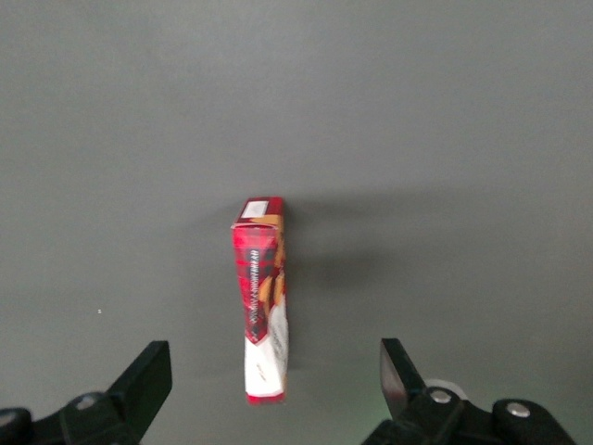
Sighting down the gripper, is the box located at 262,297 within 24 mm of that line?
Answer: No.
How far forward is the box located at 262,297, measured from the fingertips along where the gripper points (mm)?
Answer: 182 mm.
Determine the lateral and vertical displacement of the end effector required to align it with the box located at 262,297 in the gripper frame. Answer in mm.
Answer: Left 22 mm, down 46 mm.
